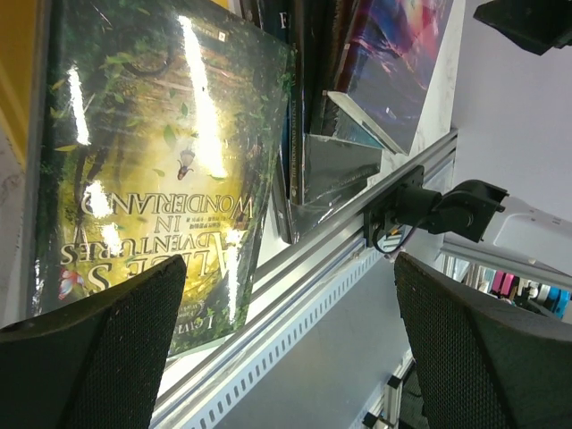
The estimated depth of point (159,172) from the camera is 18.8 centimetres.
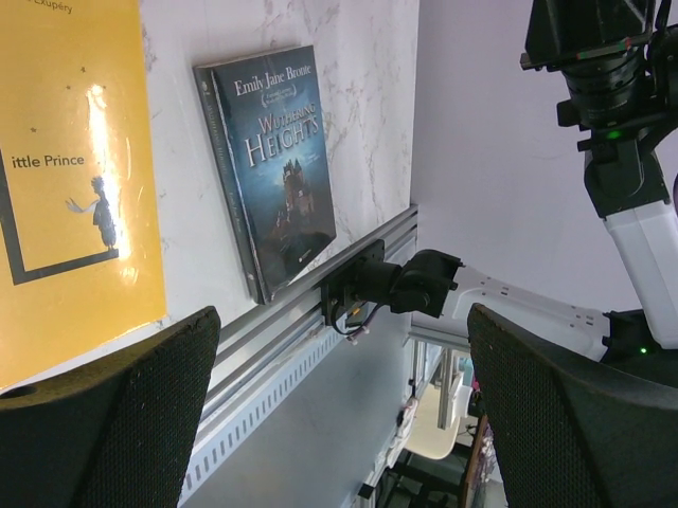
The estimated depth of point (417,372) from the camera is 109.7 centimetres.
